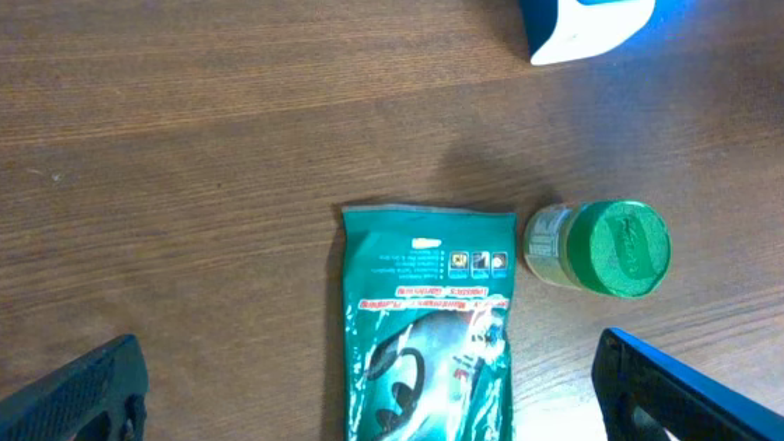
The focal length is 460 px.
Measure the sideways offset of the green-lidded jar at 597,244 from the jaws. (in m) Right by 0.149 meters
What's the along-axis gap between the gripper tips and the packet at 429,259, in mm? 214 millimeters
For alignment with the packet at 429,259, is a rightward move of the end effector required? Yes
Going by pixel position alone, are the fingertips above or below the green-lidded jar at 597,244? Below
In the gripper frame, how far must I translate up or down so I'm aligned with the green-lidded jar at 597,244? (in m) Down by 0.088 meters
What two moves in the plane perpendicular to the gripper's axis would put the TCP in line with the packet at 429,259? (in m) Right by 0.042 meters and down by 0.120 meters
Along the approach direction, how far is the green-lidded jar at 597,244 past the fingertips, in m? 0.185 meters
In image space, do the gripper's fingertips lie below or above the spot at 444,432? Above
